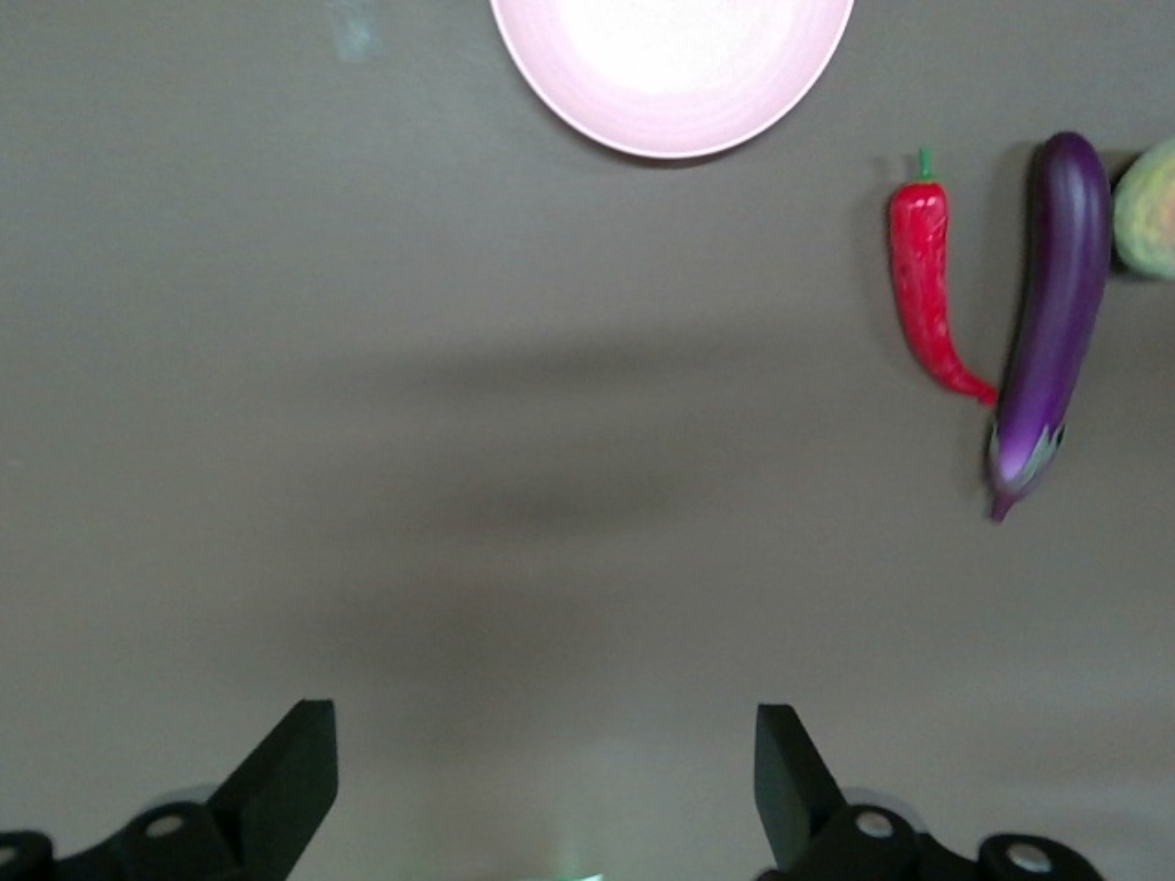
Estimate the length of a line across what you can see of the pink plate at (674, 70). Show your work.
Physical size ~ 15.8 cm
Edge pixels: (525, 79), (816, 79)
Size in the image = 816 - 525 = 291 px
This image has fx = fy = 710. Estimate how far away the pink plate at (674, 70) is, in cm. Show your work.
Distance = focal length * physical size / size in the image = 710 * 15.8 / 291 = 38.5 cm
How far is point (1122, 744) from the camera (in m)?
0.58
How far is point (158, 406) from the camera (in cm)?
44.9
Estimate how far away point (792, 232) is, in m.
0.44
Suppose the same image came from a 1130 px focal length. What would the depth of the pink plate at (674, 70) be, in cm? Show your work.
Distance = focal length * physical size / size in the image = 1130 * 15.8 / 291 = 61.4 cm
